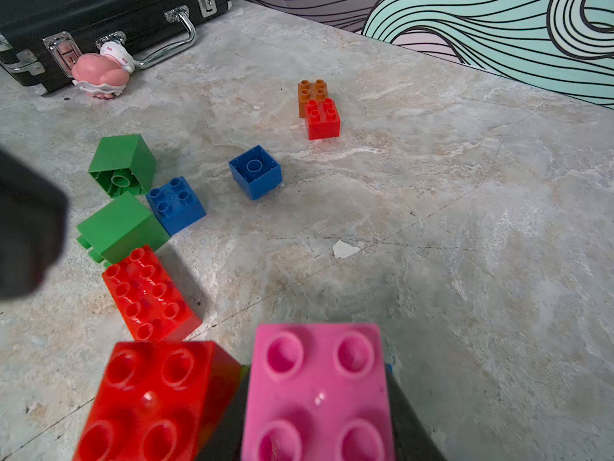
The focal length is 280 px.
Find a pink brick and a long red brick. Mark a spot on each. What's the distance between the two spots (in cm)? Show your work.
Pink brick: at (317, 390), depth ≈ 6.1 cm
Long red brick: at (147, 293), depth ≈ 17.5 cm
Difference in the image plane ≈ 10.7 cm
Depth difference = 17.5 − 6.1 = 11.4 cm
Straight-line distance = √(difference in the image plane² + depth difference²) = √(10.7² + 11.4²) = 15.6 cm
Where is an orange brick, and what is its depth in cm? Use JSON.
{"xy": [312, 91], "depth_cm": 30.1}
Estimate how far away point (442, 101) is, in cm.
32.3
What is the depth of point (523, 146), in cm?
28.4
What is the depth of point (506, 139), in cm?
28.8
